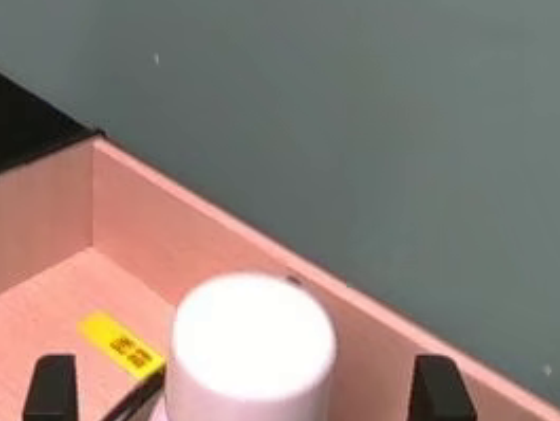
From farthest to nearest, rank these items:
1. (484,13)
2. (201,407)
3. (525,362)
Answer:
(525,362)
(484,13)
(201,407)

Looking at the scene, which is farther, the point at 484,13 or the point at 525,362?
the point at 525,362

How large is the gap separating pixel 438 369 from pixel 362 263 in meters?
0.331

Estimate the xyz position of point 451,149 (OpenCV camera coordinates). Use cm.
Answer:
(8.5, -3.1, 42.4)

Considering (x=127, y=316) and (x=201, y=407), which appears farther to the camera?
(x=127, y=316)

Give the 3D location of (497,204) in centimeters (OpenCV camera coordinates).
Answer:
(10.5, -0.4, 41.9)

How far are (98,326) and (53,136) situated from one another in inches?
11.98

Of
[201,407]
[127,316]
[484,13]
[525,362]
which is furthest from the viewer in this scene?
[525,362]

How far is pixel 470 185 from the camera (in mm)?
425

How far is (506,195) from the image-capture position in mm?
414

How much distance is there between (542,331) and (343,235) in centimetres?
12.1

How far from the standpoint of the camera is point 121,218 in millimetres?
339

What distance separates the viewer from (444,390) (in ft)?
0.523

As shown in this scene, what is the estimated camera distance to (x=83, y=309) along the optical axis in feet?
1.084

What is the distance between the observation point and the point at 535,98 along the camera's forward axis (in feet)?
1.258

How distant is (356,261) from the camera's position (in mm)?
496

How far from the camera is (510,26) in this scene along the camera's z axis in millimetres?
377

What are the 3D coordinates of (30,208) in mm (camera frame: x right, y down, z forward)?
(-98, -1, 322)

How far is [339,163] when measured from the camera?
475mm

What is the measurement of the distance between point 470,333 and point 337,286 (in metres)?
0.205

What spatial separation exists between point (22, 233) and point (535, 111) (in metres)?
0.233

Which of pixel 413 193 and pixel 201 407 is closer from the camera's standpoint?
pixel 201 407

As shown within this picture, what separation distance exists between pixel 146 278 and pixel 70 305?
0.108 ft
